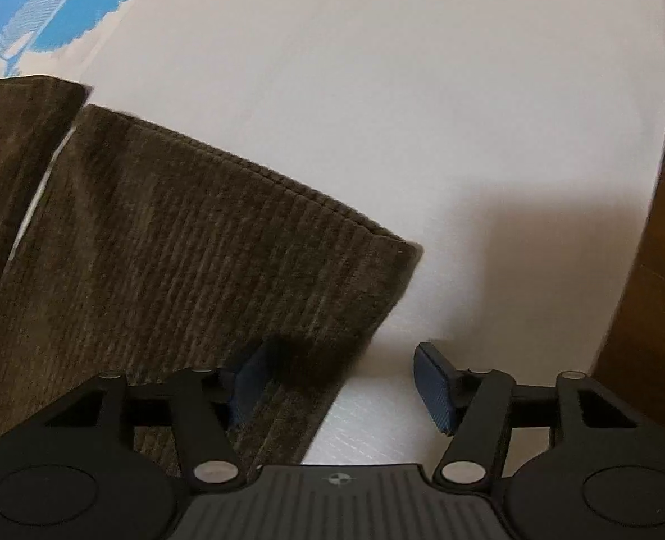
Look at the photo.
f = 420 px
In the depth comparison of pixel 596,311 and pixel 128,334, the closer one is pixel 596,311.
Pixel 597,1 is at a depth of 17.1 centimetres.
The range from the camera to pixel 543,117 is 16.8 centimetres.
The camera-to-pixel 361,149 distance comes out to 18.6 centimetres.
